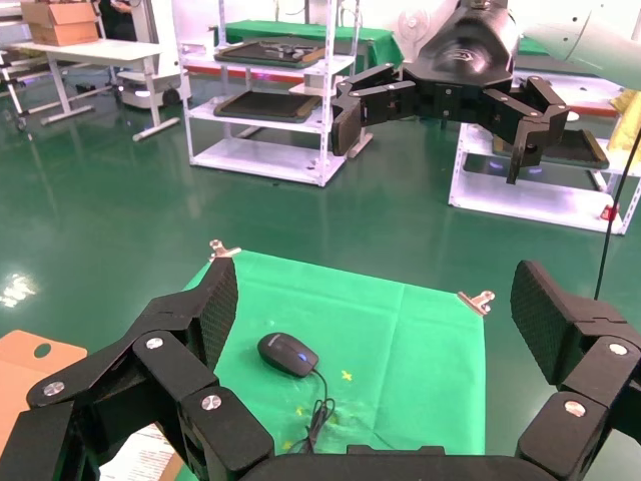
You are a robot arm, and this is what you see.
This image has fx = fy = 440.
- Which sits in front relative to the camera, point (322, 242) or point (506, 361)?
- Point (506, 361)
- Which sits in front relative to the camera, point (522, 192) or point (122, 104)?
- Point (522, 192)
- Which sits in front relative to the camera, point (304, 52) or point (152, 175)?
- Point (304, 52)
- How far would I have to move to get from point (122, 104) to point (506, 361) in a straight line? Report lengths in m.
- 3.81 m
- Give the depth of point (403, 418) relative to the camera. Report lengths in m.
- 0.62 m
